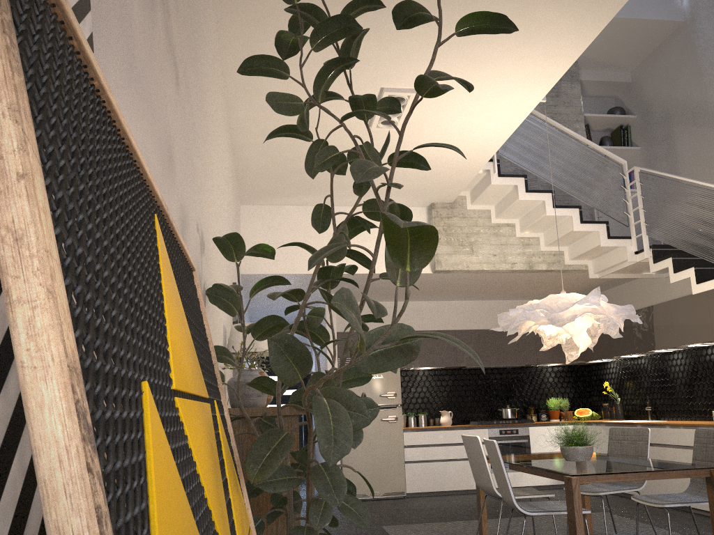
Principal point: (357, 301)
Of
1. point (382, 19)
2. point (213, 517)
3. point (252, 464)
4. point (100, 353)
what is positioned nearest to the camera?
point (100, 353)

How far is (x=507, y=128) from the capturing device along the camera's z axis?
5447mm

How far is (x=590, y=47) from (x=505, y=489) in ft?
19.7

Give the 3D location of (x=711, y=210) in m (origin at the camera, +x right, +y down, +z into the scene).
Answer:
(3.13, -0.80, 5.46)

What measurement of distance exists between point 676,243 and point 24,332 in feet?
21.2

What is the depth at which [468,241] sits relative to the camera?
7.30m

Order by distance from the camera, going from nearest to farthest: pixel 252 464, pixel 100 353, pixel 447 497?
pixel 100 353 < pixel 252 464 < pixel 447 497

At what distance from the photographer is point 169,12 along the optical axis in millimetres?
1898

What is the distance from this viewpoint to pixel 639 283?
26.6 feet

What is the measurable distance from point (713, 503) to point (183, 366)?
155 inches

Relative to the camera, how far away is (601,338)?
838 centimetres

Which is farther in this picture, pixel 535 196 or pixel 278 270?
pixel 278 270

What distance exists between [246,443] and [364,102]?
1477 millimetres

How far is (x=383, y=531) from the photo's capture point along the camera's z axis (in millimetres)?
5904

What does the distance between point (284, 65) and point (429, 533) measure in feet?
15.5

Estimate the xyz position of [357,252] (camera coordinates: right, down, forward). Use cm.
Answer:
(0, -18, 233)

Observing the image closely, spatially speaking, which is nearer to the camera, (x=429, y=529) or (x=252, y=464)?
(x=252, y=464)

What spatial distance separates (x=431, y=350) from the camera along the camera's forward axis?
8.76m

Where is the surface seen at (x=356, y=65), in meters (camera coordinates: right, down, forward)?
(0.00, -1.67, 4.36)

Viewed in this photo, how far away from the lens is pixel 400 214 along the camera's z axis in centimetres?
209

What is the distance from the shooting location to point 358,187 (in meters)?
2.05

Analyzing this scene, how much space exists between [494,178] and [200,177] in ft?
14.6

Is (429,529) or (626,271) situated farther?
(626,271)
